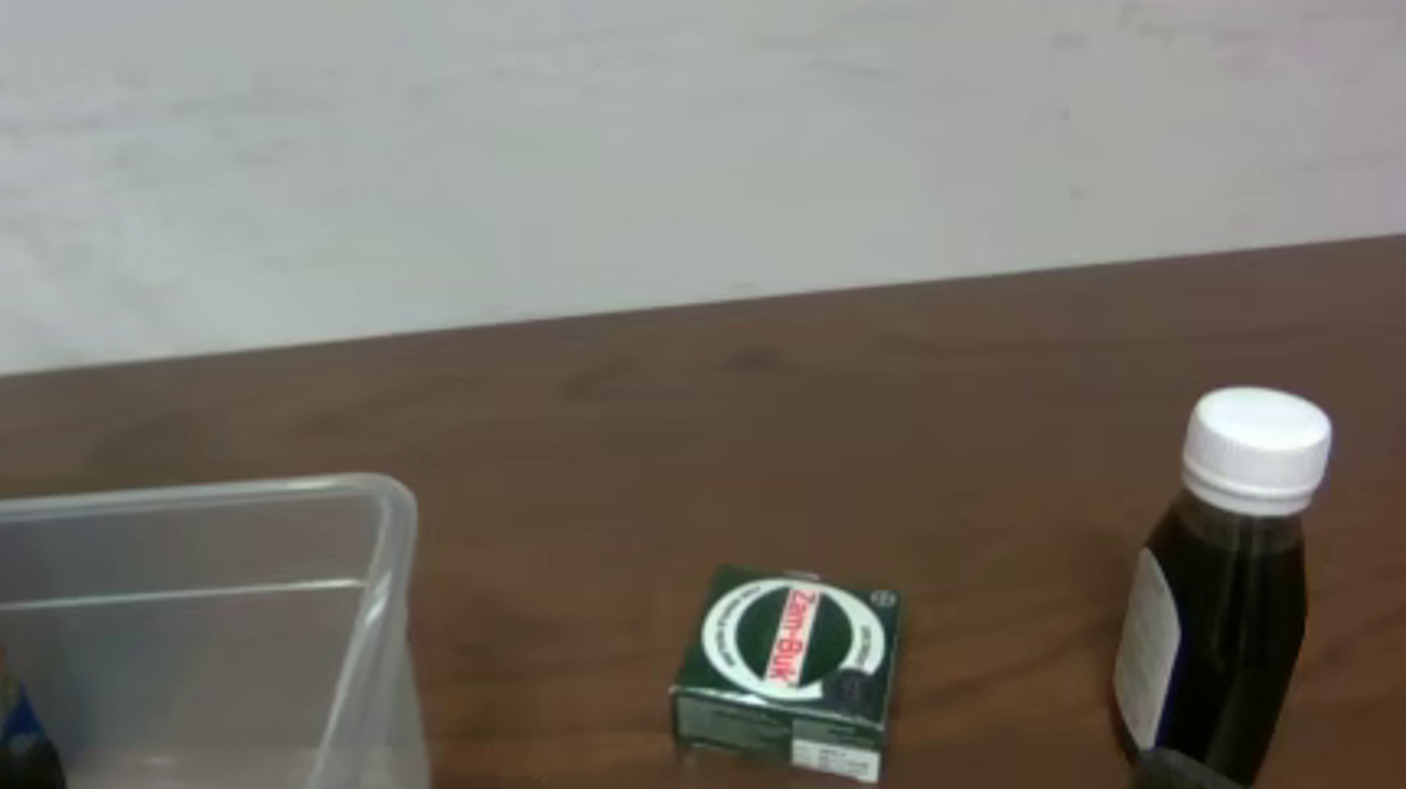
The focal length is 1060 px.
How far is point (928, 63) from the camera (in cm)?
54.9
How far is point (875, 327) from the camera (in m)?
0.56
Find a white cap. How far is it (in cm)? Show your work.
Pixel: (1257, 451)
Edges: (1257, 389), (1257, 513)
Size in the image = 513 - 389 = 124 px
True size ≈ 3.1 cm
Depth = focal length * true size / size in the image = 1060 * 3.1 / 124 = 26.5 cm
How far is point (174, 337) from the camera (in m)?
0.61
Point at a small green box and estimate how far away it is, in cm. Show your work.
Pixel: (791, 656)
Edges: (690, 648), (892, 688)
Size in the image = sqrt((892 - 690)^2 + (688 - 648)^2) = 206 px
True size ≈ 6.0 cm
Depth = focal length * true size / size in the image = 1060 * 6.0 / 206 = 30.9 cm
